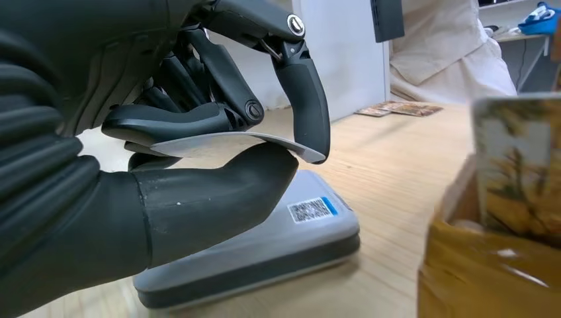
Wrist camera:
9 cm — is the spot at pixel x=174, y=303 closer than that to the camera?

no

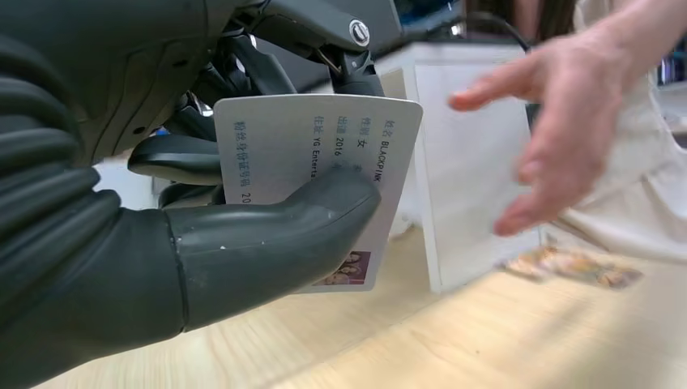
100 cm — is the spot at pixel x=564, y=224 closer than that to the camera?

yes

